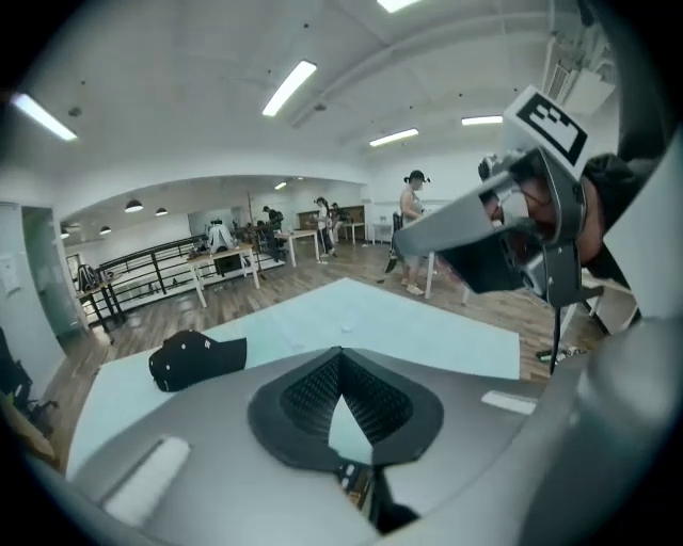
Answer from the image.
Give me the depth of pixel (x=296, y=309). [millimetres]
609mm
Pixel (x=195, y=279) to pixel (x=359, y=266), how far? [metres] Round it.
2.90m
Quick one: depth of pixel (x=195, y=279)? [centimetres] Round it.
181cm
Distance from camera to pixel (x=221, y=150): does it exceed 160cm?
yes
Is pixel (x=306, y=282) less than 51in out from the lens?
no
